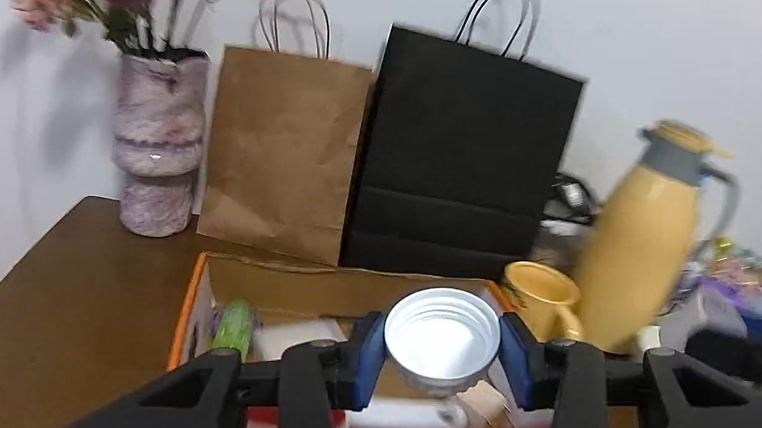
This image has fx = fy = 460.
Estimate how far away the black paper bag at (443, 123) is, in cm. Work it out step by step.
True size ≈ 25.1 cm
Endpoints: (371, 107), (563, 151)
Size in pixels = √((563 − 371)² + (151 − 107)²) = 197 px
Distance = focal length × true size / size in pixels = 460 × 25.1 / 197 = 58.6 cm
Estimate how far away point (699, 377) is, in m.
0.083
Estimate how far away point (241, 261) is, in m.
0.436
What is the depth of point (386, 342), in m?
0.135
